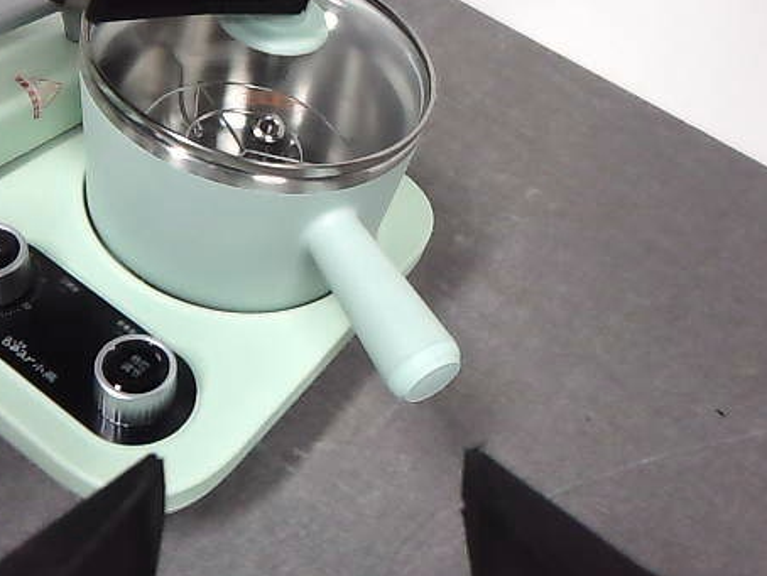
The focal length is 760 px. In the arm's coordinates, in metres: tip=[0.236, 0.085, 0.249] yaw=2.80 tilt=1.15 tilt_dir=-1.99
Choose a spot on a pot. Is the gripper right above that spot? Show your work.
Pot: pixel (237, 228)
Going straight down, the gripper lands: below the image
Offset right in the image ≈ -0.015 m
Offset up in the image ≈ 0.176 m
Image right, in the arm's axes = (cos(yaw), sin(yaw)) = (cos(2.80), sin(2.80)) = (-0.942, 0.335)
Image up, in the arm's axes = (-sin(yaw), cos(yaw)) = (-0.335, -0.942)
Move = offset right * image right + offset up * image up = -0.015 * (-0.942, 0.335) + 0.176 * (-0.335, -0.942) = (-0.045, -0.171) m
Goal = tip + move = (0.236, 0.085) + (-0.045, -0.171) = (0.191, -0.086) m
Length of the move = sqrt((-0.045)^2 + (-0.171)^2) = 0.177 m
Lined up (within 0.02 m)? 0.177 >= 0.02, so no
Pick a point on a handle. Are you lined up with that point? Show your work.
Handle: pixel (413, 352)
Going straight down, the gripper lands: below the image
Offset right in the image ≈ 0.056 m
Offset up in the image ≈ 0.118 m
Image right, in the arm's axes = (cos(yaw), sin(yaw)) = (cos(2.80), sin(2.80)) = (-0.942, 0.335)
Image up, in the arm's axes = (-sin(yaw), cos(yaw)) = (-0.335, -0.942)
Move = offset right * image right + offset up * image up = 0.056 * (-0.942, 0.335) + 0.118 * (-0.335, -0.942) = (-0.092, -0.092) m
Goal = tip + move = (0.236, 0.085) + (-0.092, -0.092) = (0.144, -0.007) m
Length of the move = sqrt((-0.092)^2 + (-0.092)^2) = 0.130 m
Lined up (within 0.02 m)? 0.130 >= 0.02, so no
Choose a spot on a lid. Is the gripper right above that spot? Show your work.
Lid: pixel (215, 93)
Going straight down, the gripper lands: below the image
Offset right in the image ≈ -0.033 m
Offset up in the image ≈ 0.279 m
Image right, in the arm's axes = (cos(yaw), sin(yaw)) = (cos(2.80), sin(2.80)) = (-0.942, 0.335)
Image up, in the arm's axes = (-sin(yaw), cos(yaw)) = (-0.335, -0.942)
Move = offset right * image right + offset up * image up = -0.033 * (-0.942, 0.335) + 0.279 * (-0.335, -0.942) = (-0.062, -0.274) m
Goal = tip + move = (0.236, 0.085) + (-0.062, -0.274) = (0.174, -0.189) m
Length of the move = sqrt((-0.062)^2 + (-0.274)^2) = 0.281 m
Lined up (within 0.02 m)? 0.281 >= 0.02, so no
